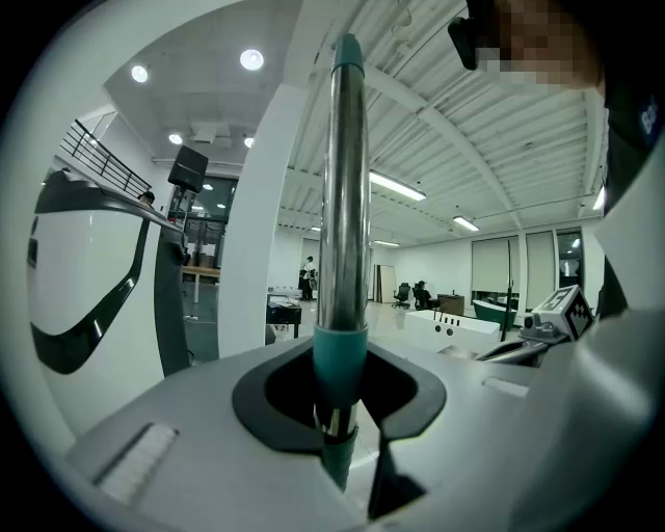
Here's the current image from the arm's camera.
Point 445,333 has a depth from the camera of 1.96 m.
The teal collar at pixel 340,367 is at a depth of 0.07 m.
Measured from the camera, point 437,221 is 3.82 m away.
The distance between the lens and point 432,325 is 2.17 m.
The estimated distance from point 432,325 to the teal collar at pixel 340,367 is 2.79 m.
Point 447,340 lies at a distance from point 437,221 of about 3.22 m.
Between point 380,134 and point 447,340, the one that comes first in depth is point 380,134.
